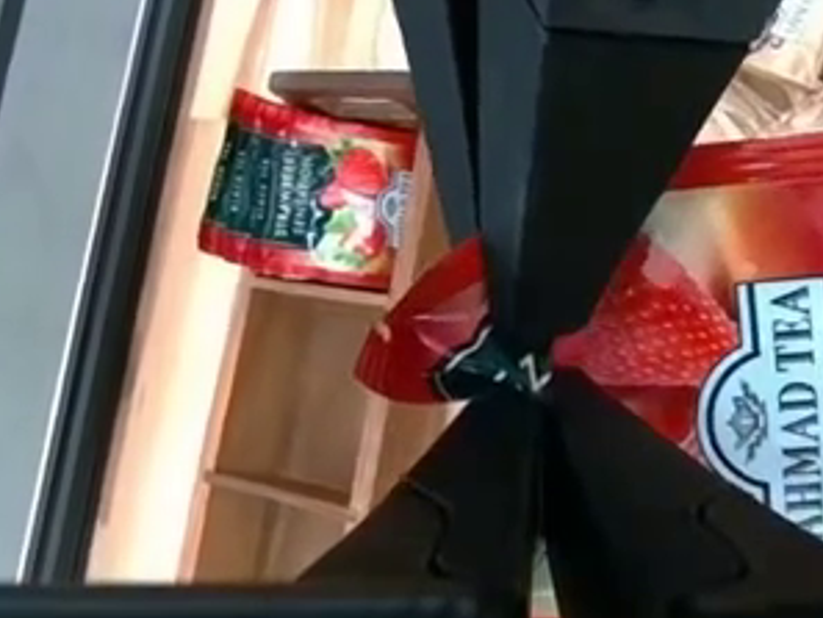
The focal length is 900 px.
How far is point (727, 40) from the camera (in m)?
0.083
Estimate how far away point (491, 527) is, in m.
0.067
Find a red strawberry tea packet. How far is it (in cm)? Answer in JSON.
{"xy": [308, 189], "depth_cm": 34.3}
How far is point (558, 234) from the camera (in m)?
0.091
